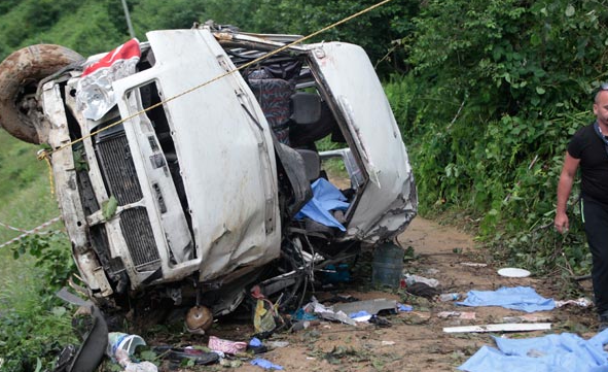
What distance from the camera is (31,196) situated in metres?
20.6

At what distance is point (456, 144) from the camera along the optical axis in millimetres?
11037

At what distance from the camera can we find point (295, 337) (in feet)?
19.2

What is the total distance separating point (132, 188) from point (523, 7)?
20.9 feet

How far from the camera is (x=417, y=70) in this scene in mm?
11882

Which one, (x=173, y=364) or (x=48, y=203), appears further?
(x=48, y=203)

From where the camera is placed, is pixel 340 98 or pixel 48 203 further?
pixel 48 203

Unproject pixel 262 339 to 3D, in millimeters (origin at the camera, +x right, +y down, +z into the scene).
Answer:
(-318, 1185, 5815)

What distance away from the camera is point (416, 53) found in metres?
11.3

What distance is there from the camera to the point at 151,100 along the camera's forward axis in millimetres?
5862

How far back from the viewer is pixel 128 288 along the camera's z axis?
5.50 meters

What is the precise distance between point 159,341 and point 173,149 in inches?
58.6

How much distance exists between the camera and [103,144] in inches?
219

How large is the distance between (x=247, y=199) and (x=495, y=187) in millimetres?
4952

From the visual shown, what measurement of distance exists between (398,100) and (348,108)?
787 centimetres

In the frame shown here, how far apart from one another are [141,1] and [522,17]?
40242 mm

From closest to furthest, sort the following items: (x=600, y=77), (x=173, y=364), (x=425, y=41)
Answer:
(x=173, y=364) < (x=600, y=77) < (x=425, y=41)

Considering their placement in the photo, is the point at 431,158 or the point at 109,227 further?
the point at 431,158

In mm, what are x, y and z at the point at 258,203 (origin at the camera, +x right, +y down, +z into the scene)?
(-346, 134, 5769)

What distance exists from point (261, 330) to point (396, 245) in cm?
200

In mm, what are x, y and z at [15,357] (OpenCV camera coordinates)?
(-2294, 1360, 5995)

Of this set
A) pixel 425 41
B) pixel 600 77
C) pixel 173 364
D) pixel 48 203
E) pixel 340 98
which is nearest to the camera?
pixel 173 364

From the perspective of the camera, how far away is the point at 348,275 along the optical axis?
7600 mm
